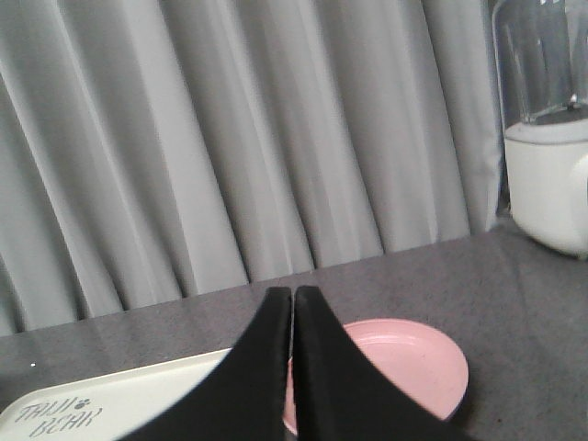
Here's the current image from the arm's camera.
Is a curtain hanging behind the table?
Yes, a curtain is hanging behind the table.
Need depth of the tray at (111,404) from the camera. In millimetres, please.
579 millimeters
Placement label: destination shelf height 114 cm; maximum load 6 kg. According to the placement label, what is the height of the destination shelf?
114 cm.
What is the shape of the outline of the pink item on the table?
The pink item has a rounded outline.
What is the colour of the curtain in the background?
Grey.
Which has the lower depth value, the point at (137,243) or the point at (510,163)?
the point at (510,163)
